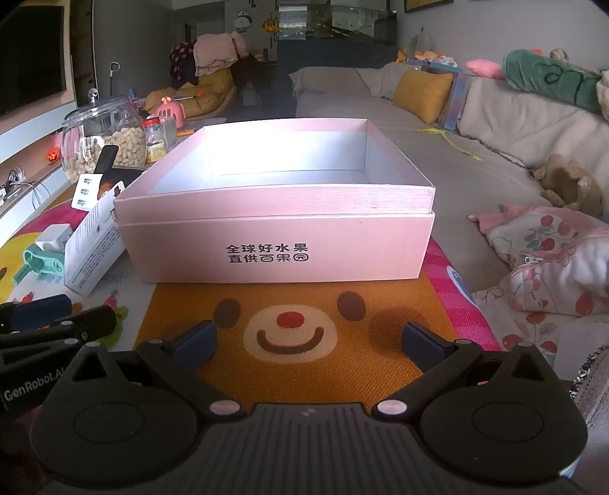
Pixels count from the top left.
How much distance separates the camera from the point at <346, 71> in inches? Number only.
69.1

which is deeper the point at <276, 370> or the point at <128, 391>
point at <276, 370>

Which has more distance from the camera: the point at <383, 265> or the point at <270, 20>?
point at <270, 20>

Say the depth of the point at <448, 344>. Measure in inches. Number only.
3.4

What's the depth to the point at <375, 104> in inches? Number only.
52.3

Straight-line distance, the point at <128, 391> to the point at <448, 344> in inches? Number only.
3.9

